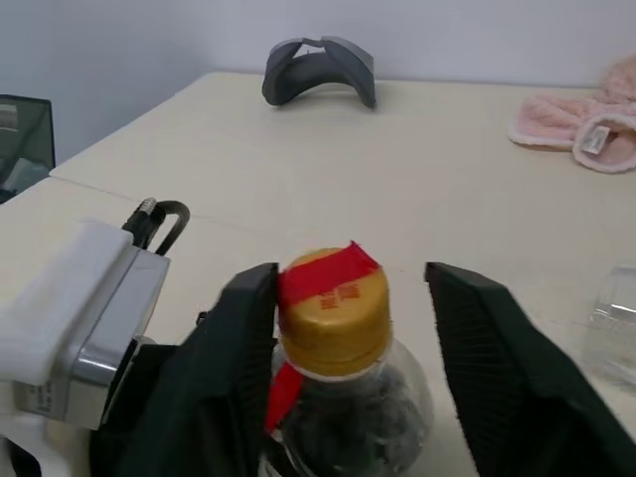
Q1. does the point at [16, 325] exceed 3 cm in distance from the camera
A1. Yes

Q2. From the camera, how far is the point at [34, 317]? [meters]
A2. 0.084 m

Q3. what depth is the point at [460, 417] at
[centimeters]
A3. 8.0 cm

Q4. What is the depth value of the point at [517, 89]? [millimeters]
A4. 531 mm

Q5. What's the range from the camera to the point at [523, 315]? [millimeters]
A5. 71 mm

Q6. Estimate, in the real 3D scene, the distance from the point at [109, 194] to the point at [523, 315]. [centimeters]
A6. 51.5 cm

